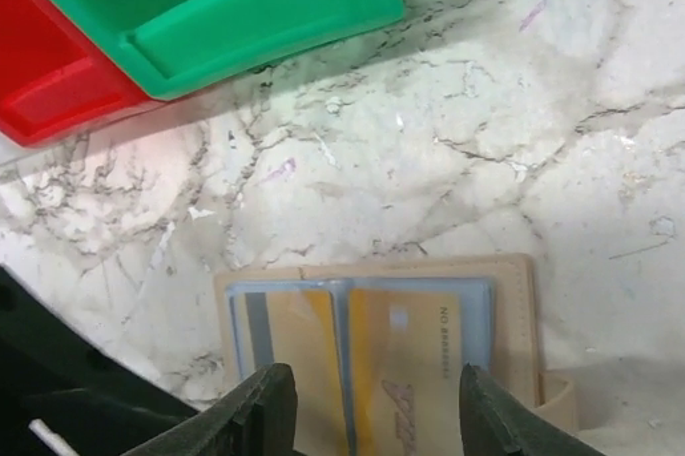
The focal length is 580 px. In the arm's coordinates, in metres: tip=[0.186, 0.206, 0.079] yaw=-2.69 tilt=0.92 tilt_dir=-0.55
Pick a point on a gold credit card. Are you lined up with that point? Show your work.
Gold credit card: pixel (406, 335)
Where the gripper would land if it went straight down: (490, 336)
Gap right in the picture ≈ -0.034 m
Gap up in the picture ≈ -0.003 m
Picture right, in the arm's axes = (cos(yaw), sin(yaw)) = (cos(-2.69), sin(-2.69)) = (-0.900, -0.436)
Picture up, in the arm's axes = (-sin(yaw), cos(yaw)) = (0.436, -0.900)
Move = gap right × picture right + gap up × picture up = -0.034 × (-0.900, -0.436) + (-0.003) × (0.436, -0.900) = (0.029, 0.018) m
Goal = tip + move = (0.186, 0.206) + (0.029, 0.018) = (0.215, 0.224) m
Distance to move = √(0.029² + 0.018²) = 0.034 m
Lined up (within 0.02 m)? 0.034 ≥ 0.02, so no
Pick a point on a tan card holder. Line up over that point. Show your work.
Tan card holder: pixel (543, 391)
Where the gripper would land if it went straight down: (490, 336)
Gap right in the picture ≈ 0.019 m
Gap up in the picture ≈ -0.018 m
Picture right, in the arm's axes = (cos(yaw), sin(yaw)) = (cos(-2.69), sin(-2.69)) = (-0.900, -0.436)
Picture up, in the arm's axes = (-sin(yaw), cos(yaw)) = (0.436, -0.900)
Move = gap right × picture right + gap up × picture up = 0.019 × (-0.900, -0.436) + (-0.018) × (0.436, -0.900) = (-0.025, 0.008) m
Goal = tip + move = (0.186, 0.206) + (-0.025, 0.008) = (0.161, 0.214) m
Distance to move = √((-0.025)² + 0.008²) = 0.026 m
Lined up to begin with (within 0.02 m)? 0.026 ≥ 0.02, so no
